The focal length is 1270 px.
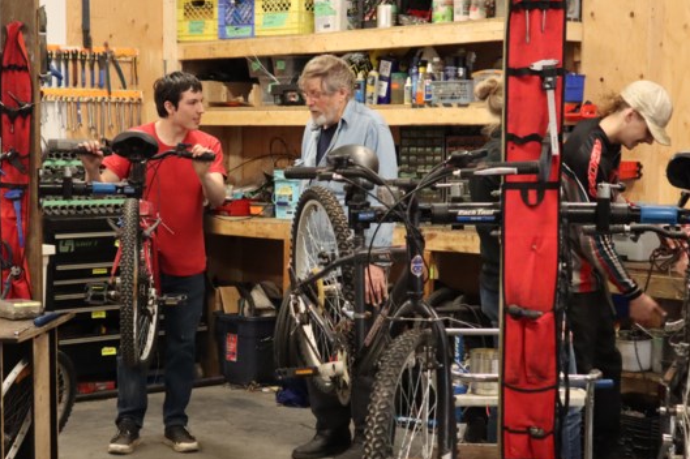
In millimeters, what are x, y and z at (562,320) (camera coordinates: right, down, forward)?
(549, 230, 3247)

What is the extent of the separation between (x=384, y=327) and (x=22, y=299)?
4.56 ft

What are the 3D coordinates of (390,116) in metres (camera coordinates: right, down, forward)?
(0.23, -0.57, 6.52)

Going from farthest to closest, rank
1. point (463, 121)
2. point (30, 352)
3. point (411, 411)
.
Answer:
1. point (463, 121)
2. point (30, 352)
3. point (411, 411)

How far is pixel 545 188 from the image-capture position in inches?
121

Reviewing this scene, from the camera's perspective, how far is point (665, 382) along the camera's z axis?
3.58 metres

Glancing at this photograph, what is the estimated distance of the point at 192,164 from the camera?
5.55 meters

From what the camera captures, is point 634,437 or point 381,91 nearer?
point 634,437

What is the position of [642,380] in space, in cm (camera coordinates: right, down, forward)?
(127, 64, 550)

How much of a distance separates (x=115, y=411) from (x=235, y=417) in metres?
0.64

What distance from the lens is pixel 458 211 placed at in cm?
325

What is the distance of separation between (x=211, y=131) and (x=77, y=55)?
3.43 ft

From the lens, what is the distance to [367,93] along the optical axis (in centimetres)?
675

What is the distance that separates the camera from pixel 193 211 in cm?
555

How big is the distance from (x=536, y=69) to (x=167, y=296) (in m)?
2.69

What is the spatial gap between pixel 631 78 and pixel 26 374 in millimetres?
3156

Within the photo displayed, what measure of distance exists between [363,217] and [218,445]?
8.67ft

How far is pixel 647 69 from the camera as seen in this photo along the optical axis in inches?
234

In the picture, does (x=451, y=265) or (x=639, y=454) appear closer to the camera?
(x=639, y=454)

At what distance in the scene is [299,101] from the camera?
23.7 feet

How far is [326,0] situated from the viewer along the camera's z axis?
6.91m

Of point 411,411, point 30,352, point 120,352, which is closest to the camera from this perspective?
point 411,411
